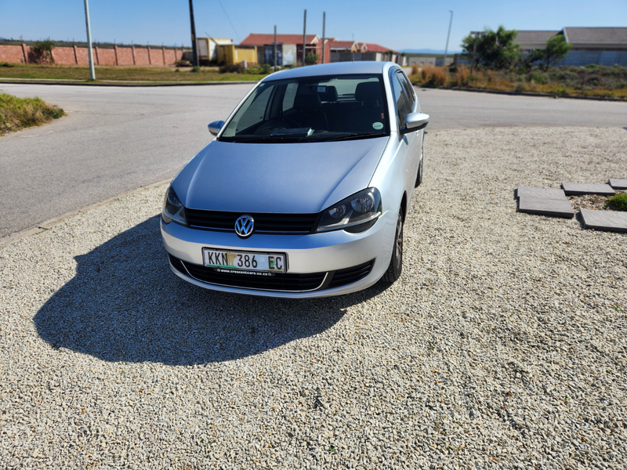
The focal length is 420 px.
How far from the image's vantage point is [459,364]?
8.78ft

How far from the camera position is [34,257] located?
4.22 m

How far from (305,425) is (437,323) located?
131 centimetres

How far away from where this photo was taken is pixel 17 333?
10.1ft

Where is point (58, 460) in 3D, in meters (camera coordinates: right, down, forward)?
(-1.26, 1.11, 2.10)

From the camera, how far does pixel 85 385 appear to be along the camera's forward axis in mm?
2570

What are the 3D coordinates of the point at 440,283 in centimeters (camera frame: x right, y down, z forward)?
(109, 42, 362)

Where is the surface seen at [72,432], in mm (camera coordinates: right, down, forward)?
(-1278, 1050, 2252)

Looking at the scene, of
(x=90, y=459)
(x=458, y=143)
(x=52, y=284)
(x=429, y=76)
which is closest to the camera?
(x=90, y=459)

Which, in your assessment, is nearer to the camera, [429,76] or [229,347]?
[229,347]

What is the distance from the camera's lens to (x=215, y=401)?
2.44 meters

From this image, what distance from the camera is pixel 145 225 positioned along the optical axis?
4.96 meters

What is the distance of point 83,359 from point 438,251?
317 centimetres

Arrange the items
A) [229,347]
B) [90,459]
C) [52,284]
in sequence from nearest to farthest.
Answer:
[90,459] < [229,347] < [52,284]

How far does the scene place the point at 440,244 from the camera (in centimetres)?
439

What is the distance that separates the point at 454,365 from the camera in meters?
2.67

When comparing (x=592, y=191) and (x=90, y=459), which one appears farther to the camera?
(x=592, y=191)

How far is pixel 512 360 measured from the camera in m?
2.70

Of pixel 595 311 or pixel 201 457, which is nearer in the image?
pixel 201 457

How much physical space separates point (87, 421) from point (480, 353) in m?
2.38

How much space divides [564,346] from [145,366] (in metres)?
2.75

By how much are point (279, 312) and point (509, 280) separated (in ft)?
6.57

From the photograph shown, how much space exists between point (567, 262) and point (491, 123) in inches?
358
